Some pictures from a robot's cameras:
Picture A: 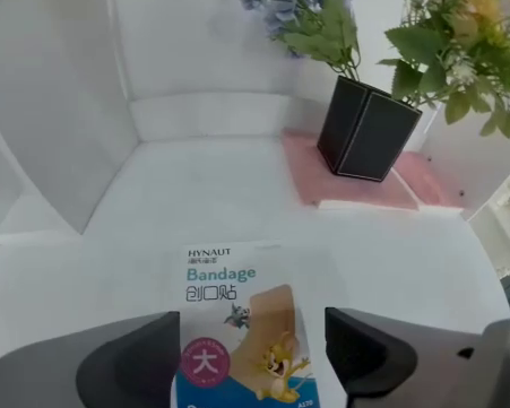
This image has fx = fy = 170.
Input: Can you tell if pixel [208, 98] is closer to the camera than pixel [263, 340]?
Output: Nope.
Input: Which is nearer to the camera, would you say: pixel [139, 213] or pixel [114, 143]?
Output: Pixel [139, 213].
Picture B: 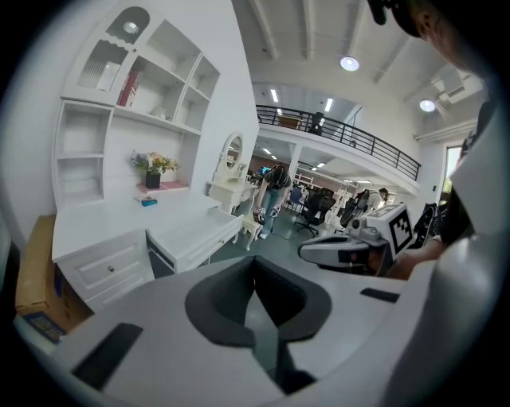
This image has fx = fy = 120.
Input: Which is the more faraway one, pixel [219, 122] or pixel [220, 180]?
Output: Pixel [220, 180].
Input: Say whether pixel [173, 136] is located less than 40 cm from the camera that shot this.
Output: Nope.
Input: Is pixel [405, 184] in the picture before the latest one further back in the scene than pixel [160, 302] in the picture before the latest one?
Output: Yep.
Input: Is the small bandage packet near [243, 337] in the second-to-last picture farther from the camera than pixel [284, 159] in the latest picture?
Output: Nope.
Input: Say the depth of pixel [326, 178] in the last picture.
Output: 486.2 cm.
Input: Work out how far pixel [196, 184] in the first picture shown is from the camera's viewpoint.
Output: 21.7 cm.
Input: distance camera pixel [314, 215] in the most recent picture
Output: 250.0 cm.
